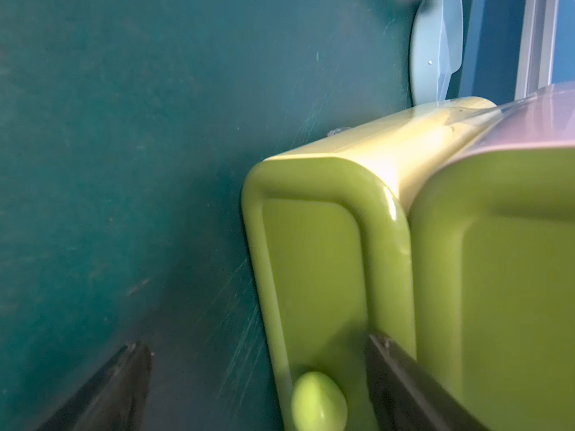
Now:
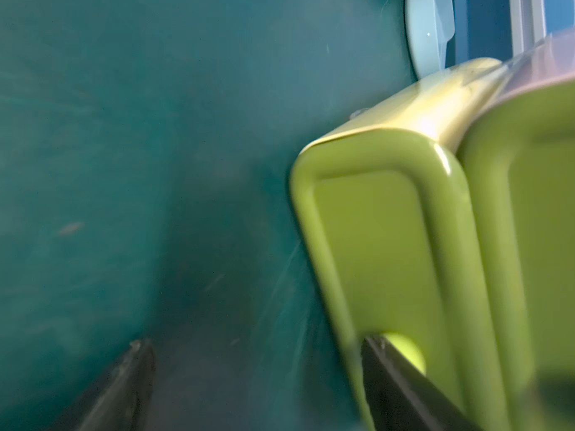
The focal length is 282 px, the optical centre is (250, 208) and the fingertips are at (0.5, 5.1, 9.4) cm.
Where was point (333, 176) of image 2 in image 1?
[282, 197]
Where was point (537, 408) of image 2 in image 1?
out of view
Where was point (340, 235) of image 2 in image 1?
[282, 260]
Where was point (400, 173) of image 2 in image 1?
[346, 209]
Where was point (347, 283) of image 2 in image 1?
[285, 311]
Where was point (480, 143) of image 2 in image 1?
[438, 196]
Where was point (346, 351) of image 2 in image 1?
[278, 378]
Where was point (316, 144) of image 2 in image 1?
[270, 161]
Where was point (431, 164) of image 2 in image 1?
[376, 208]
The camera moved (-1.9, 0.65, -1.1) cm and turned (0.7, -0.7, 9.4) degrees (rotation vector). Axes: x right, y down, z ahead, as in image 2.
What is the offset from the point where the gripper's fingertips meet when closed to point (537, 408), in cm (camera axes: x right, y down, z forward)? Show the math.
Same point in image 1: out of view, so can't triangulate
Depth by eye: about 11.2 cm
Right of the camera: about 11.5 cm
Down from the camera: about 7.5 cm
Offset = (right, down, depth) - fingertips = (11.5, 7.5, 11.2) - (0.5, 5.1, 9.4) = (11.0, 2.4, 1.8) cm
Between the fingers? no
